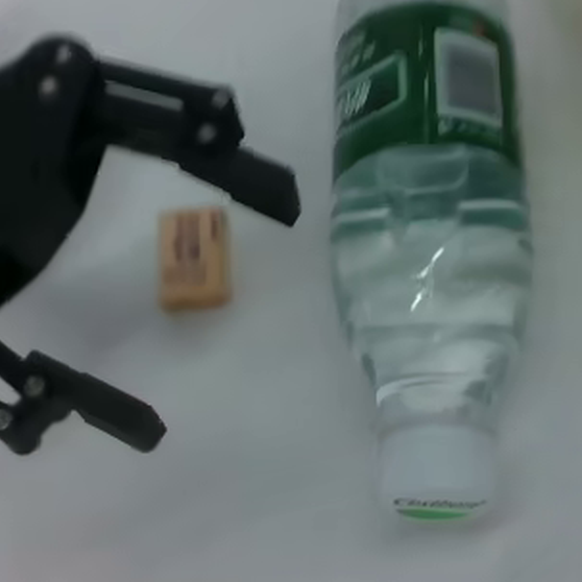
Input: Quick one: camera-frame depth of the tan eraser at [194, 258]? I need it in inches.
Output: About 15.0 in
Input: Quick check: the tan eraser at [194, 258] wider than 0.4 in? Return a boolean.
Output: True
